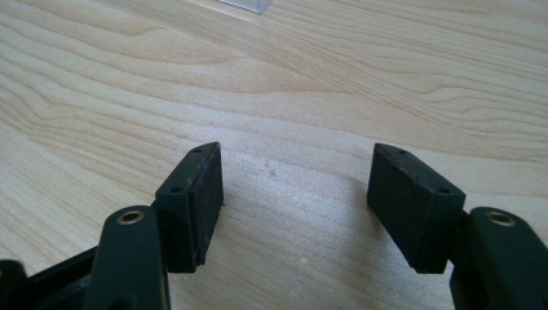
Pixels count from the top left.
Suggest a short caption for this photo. Open gripper above a wooden surface
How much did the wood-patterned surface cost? Can't tell from the photo
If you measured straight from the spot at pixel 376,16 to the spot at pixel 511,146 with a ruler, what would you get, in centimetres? Looks like 9.7 cm.
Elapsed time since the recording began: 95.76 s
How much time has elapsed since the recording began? 95.76 s
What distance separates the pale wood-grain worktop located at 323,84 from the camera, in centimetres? 13.7 cm.
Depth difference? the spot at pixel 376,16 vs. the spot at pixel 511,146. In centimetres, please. Looks like 4.1 cm.
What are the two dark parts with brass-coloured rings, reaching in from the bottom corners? The gripper's fingers
